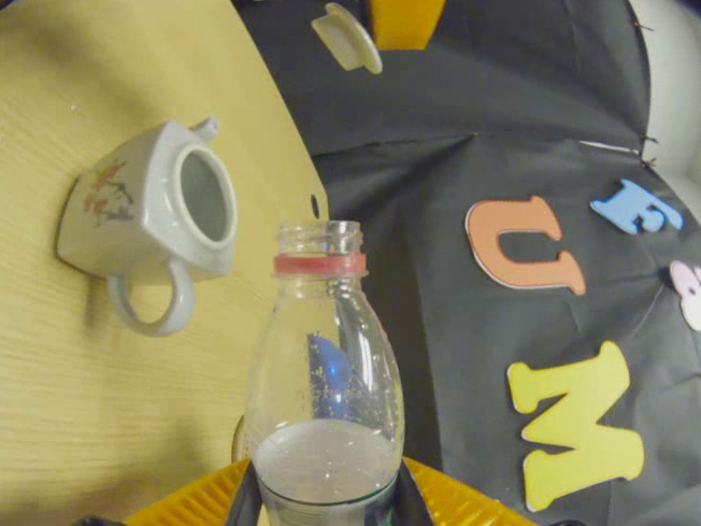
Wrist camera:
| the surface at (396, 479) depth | 4.6 inches. |
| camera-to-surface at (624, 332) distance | 26.4 inches. |
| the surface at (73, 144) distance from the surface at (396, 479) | 11.8 inches. |
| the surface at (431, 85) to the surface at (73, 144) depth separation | 31.7 inches. |
